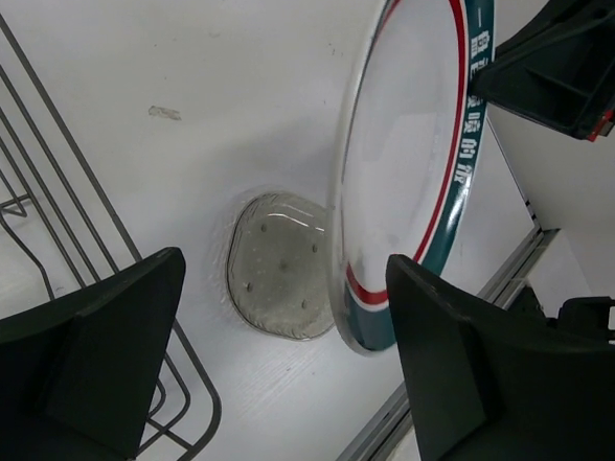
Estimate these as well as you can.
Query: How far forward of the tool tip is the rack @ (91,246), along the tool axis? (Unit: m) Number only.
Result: 0.11
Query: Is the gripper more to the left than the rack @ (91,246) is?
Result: nope
